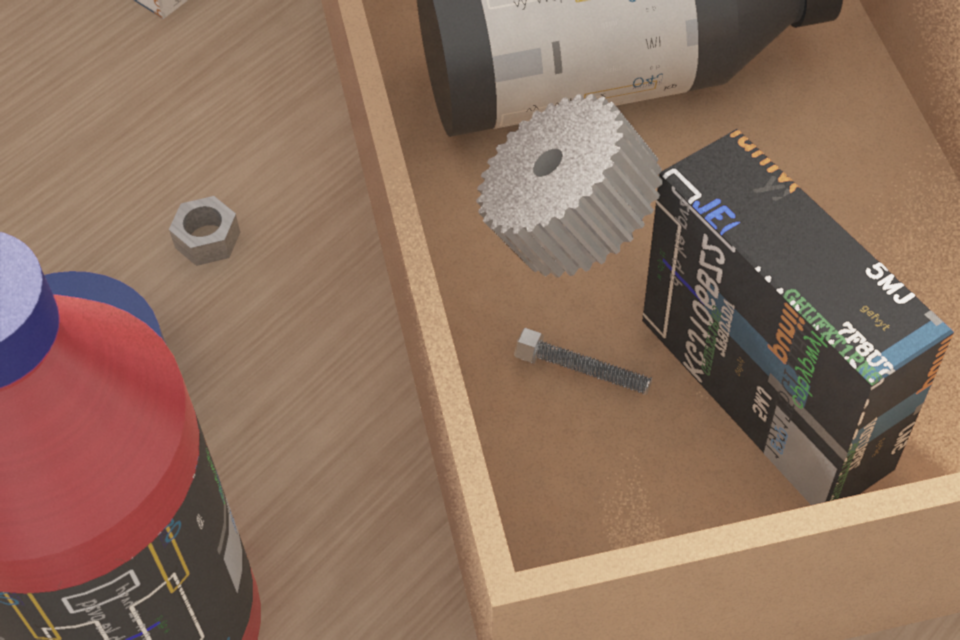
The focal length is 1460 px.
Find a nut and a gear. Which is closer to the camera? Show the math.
Nut: pixel (199, 218), depth ≈ 48.6 cm
Gear: pixel (569, 186), depth ≈ 38.5 cm
Compare the depths: 38.5 < 48.6
Closer: gear
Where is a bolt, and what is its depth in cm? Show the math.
Location: (578, 362)
Edge pixels: (517, 341), (649, 386)
Size in the image = sqrt((649 - 517)^2 + (386 - 341)^2) = 139 px
True size ≈ 4.2 cm
Depth = focal length * true size / size in the image = 1460 * 4.2 / 139 = 44.1 cm
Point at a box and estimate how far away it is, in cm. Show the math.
Location: (788, 320)
Edge pixels: (655, 205), (906, 440)
Size in the image = sqrt((906 - 655)^2 + (440 - 205)^2) = 344 px
True size ≈ 9.6 cm
Depth = focal length * true size / size in the image = 1460 * 9.6 / 344 = 40.7 cm
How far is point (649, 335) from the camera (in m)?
0.456
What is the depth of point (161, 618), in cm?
34.2
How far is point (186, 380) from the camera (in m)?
0.455
